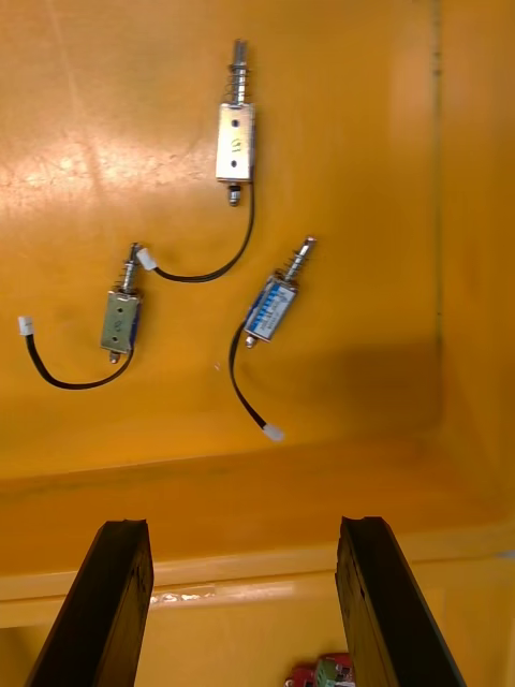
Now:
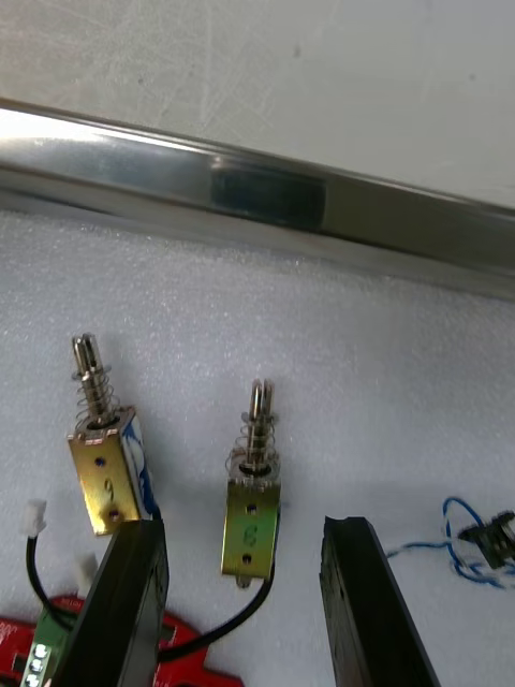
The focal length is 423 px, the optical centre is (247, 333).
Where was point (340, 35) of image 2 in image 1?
out of view
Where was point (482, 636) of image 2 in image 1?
out of view
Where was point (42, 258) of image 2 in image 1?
out of view
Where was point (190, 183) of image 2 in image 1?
out of view
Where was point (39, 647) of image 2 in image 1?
out of view
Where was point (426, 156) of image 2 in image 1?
out of view
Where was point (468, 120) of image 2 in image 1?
out of view
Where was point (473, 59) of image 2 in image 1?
out of view
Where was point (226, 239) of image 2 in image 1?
out of view
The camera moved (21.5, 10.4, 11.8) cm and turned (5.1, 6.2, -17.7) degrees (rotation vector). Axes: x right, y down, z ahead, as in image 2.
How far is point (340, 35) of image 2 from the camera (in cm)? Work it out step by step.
In image 1: out of view, so can't triangulate
Estimated depth: about 9.7 cm
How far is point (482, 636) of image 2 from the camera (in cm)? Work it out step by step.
In image 1: out of view, so can't triangulate
Estimated depth: about 13.6 cm
